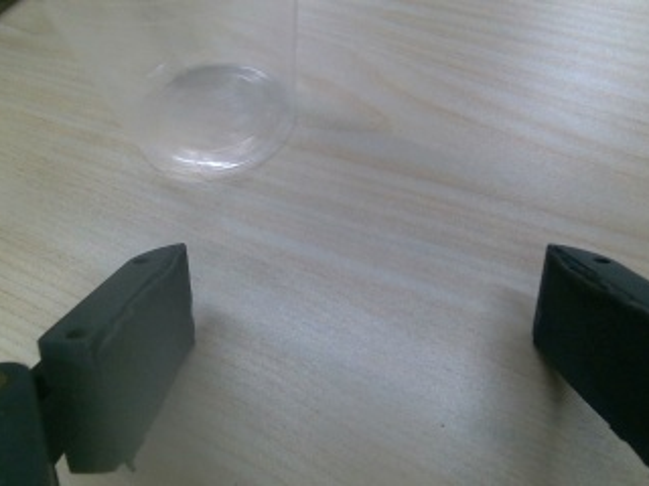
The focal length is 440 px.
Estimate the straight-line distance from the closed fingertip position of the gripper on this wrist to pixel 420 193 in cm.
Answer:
2.9

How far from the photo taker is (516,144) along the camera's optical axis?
5.15 inches

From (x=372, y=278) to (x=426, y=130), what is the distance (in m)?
0.052

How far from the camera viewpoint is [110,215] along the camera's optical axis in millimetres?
120

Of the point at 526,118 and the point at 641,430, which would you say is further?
the point at 526,118

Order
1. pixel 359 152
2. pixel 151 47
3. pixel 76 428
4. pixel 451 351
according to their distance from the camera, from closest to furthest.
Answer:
pixel 76 428, pixel 451 351, pixel 359 152, pixel 151 47

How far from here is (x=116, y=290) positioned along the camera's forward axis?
71mm

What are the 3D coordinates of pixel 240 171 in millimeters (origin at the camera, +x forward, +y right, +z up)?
(127, -24, 21)

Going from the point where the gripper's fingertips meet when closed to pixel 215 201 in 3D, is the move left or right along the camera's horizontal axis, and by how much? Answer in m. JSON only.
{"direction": "left", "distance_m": 0.039}

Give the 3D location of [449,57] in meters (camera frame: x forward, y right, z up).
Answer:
(0.149, 0.042, 0.063)

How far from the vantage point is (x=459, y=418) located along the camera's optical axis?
9.5cm

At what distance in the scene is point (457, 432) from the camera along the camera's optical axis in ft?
0.306

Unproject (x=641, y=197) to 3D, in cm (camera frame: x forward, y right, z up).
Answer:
(12.2, 8.8, 1.3)

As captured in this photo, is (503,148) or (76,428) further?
(503,148)

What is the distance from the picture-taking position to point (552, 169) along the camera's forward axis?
0.126 m

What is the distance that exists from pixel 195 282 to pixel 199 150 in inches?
1.62

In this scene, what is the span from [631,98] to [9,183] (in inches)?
7.53

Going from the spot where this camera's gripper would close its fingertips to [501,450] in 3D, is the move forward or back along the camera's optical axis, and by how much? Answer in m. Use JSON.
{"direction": "back", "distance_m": 0.021}

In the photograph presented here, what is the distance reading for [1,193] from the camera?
0.405 feet

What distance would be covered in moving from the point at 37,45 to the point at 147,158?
70 millimetres

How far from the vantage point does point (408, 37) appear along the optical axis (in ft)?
0.505

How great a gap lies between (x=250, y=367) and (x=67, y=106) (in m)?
0.104

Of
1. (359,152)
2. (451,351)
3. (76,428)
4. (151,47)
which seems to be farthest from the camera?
(151,47)

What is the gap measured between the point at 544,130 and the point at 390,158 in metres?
0.049

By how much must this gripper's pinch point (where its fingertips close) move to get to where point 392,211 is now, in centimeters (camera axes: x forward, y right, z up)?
(0.7, 0.9, 1.5)

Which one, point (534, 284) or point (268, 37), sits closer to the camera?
point (534, 284)

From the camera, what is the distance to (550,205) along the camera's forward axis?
121 millimetres
